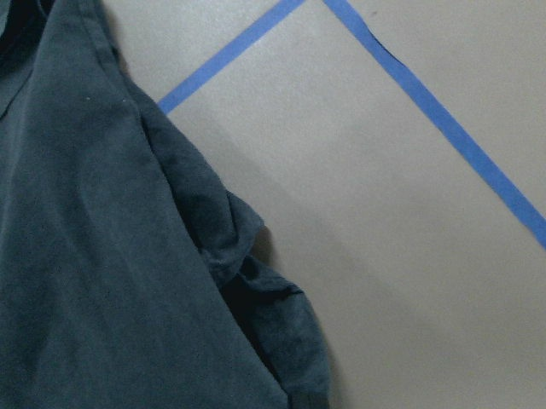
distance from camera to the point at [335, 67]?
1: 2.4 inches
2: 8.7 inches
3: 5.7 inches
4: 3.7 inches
2: 8.7 inches
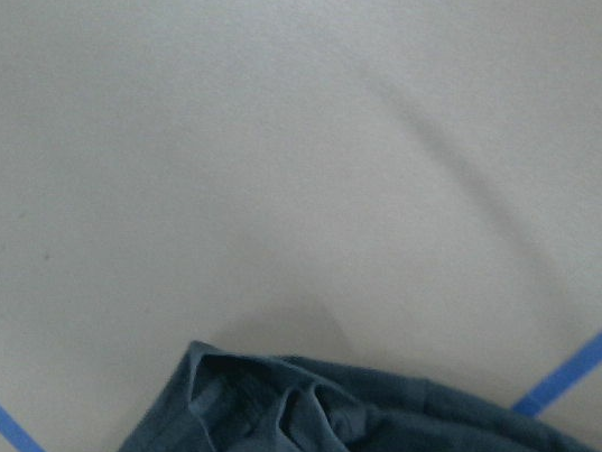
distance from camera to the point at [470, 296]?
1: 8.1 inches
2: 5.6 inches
1: 8.1 inches
